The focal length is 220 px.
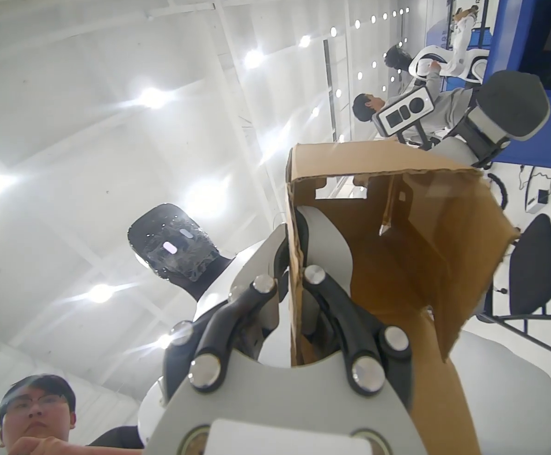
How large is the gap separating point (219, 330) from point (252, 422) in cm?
2.8

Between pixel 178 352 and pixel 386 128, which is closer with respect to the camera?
pixel 178 352

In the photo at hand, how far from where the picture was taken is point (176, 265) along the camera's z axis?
1.682ft

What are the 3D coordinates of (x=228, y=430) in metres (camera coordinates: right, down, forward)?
(-0.010, 0.044, 0.047)

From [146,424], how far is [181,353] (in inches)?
15.99

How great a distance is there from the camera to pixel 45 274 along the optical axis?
256.6 cm

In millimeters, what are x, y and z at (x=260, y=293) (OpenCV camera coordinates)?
(-4, 24, 83)

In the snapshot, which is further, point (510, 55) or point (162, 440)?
point (510, 55)

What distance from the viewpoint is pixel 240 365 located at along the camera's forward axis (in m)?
0.062

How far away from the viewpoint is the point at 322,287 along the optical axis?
8.3 centimetres

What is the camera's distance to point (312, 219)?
0.379 feet

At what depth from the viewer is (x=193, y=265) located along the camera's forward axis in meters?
0.522

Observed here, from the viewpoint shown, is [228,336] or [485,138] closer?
[228,336]

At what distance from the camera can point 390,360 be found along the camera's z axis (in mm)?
63

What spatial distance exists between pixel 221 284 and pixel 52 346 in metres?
4.011

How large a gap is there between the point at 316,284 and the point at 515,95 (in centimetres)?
22.9

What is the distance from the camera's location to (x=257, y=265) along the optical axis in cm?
10.0
